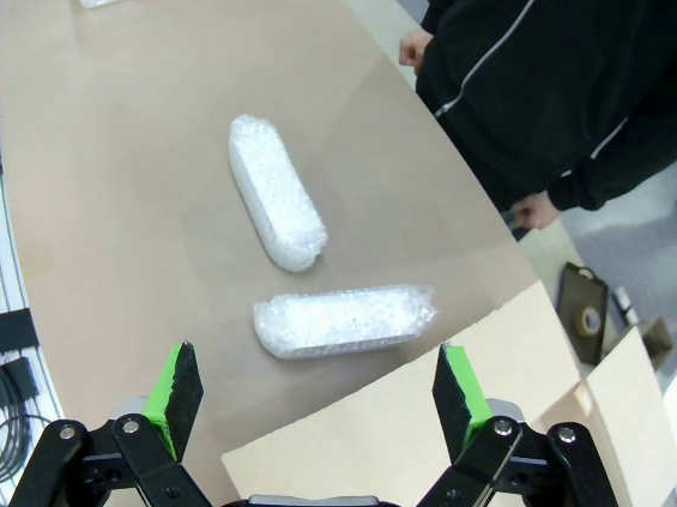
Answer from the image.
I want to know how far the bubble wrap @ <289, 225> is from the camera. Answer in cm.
Around 42.9 cm.
